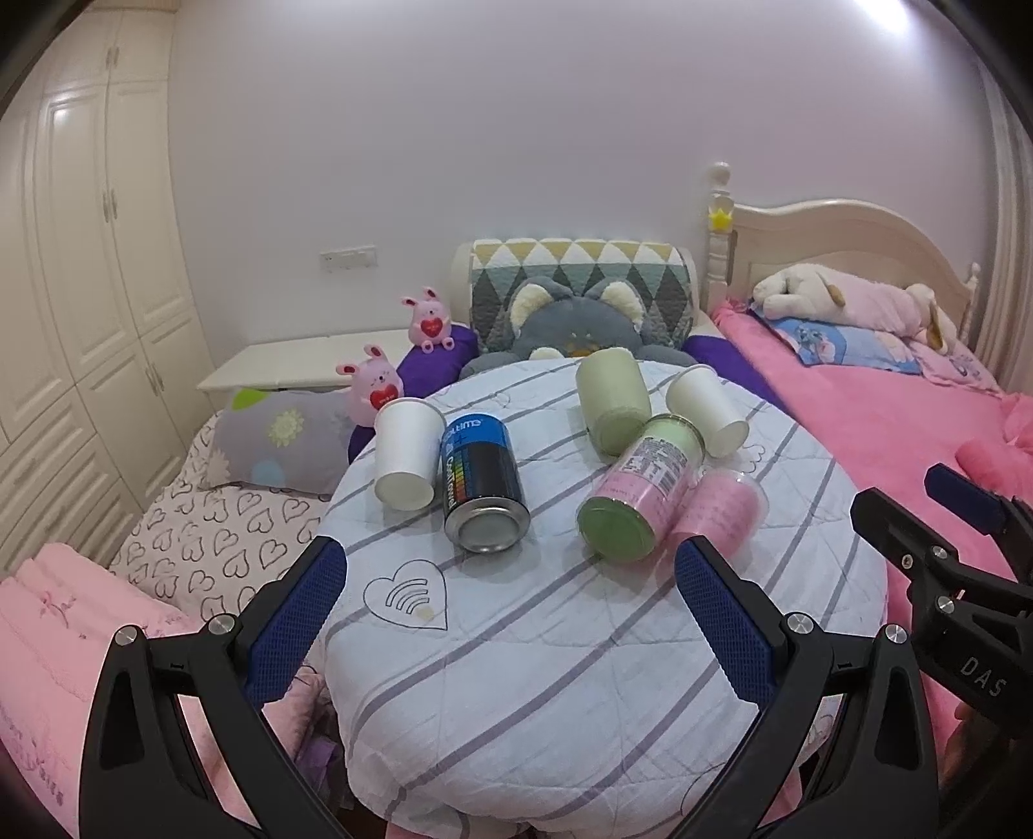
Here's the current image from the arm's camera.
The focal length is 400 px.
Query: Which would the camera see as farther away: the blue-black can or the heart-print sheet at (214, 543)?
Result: heart-print sheet
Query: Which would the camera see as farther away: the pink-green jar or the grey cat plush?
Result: grey cat plush
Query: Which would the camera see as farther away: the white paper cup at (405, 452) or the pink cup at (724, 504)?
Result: white paper cup
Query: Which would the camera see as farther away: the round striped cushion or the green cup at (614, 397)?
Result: green cup
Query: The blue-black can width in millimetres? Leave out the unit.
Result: 62
